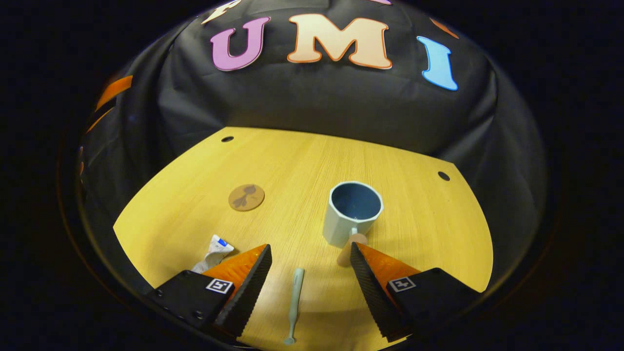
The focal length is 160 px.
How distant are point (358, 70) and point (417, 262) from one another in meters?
0.643

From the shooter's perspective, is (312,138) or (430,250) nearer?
(430,250)

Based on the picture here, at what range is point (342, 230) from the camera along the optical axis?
0.650ft

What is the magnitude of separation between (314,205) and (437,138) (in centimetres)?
60.5

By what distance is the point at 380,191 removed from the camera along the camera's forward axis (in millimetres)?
359

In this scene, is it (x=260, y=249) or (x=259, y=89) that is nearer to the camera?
(x=260, y=249)

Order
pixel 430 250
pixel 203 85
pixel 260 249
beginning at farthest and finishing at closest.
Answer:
pixel 203 85 > pixel 430 250 > pixel 260 249

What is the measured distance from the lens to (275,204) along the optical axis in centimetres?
32.0

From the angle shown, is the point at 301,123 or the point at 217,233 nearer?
the point at 217,233

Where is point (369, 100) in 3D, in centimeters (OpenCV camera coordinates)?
(20.4, -32.6, 47.3)

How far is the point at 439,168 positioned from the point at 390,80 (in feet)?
1.399

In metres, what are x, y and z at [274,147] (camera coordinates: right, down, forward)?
(-0.133, -0.127, 0.525)

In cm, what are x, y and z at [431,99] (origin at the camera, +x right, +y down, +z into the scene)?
(45.2, -34.6, 38.9)

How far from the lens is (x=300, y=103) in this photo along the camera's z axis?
536 mm

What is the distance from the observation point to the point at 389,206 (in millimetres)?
318

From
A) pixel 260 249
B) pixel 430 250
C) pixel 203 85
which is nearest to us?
pixel 260 249

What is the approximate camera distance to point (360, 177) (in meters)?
0.403

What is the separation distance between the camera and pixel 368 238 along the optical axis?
0.256m

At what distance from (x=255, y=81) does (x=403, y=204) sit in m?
0.684

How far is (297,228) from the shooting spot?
274mm

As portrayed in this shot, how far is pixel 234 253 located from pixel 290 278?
10.9 centimetres

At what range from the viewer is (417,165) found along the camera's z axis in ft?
1.539

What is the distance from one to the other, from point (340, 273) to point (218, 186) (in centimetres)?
35.9
